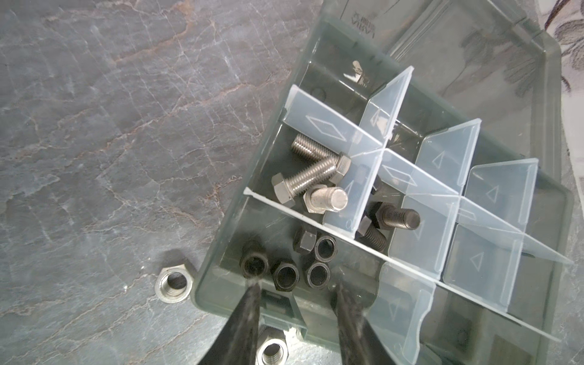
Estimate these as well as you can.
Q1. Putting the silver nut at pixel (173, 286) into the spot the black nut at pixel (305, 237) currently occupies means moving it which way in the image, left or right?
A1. Right

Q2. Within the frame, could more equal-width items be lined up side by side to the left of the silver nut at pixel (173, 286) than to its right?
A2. No

